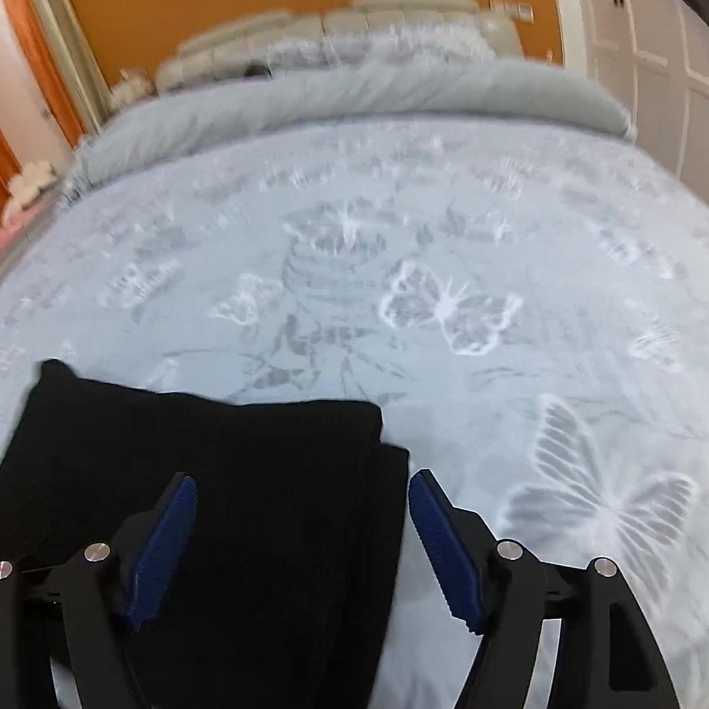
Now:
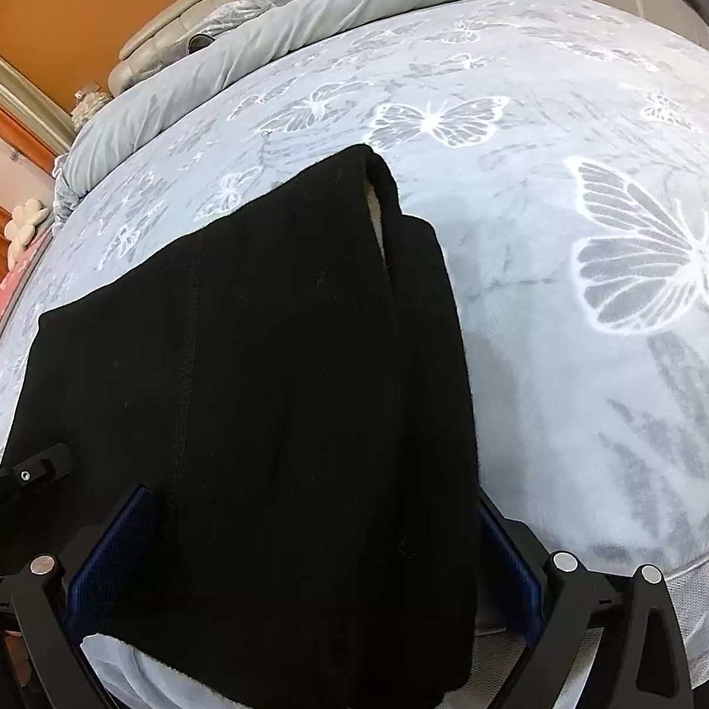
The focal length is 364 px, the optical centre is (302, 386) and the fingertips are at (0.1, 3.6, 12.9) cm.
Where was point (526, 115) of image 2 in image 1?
[527, 330]
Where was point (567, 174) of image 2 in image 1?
[535, 414]
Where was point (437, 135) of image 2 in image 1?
[446, 329]
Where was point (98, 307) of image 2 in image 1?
[116, 407]
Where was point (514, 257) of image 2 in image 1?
[462, 488]
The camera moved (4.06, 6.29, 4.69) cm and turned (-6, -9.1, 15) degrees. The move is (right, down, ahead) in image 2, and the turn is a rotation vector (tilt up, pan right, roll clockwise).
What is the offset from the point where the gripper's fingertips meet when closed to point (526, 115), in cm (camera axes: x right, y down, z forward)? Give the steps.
Match in image 1: (527, 330)
Lens distortion: too large to triangulate
Depth ≈ 15.1 cm
Right of the camera ≈ 14.5 cm
Down from the camera ≈ -17.5 cm
From the fingertips = (right, down, depth) - fingertips = (14.5, -17.5, 15.1) - (0.1, 3.6, 12.9) = (14.4, -21.1, 2.2) cm
Between the fingers? no
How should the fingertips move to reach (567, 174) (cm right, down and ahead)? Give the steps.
Match in image 1: (535, 414)
Lens distortion: too large to triangulate
Depth ≈ 12.3 cm
Right of the camera ≈ 13.4 cm
Down from the camera ≈ -10.7 cm
From the fingertips = (right, down, depth) - fingertips = (13.4, -10.7, 12.3) - (0.1, 3.6, 12.9) = (13.3, -14.3, -0.6) cm
Between the fingers? no
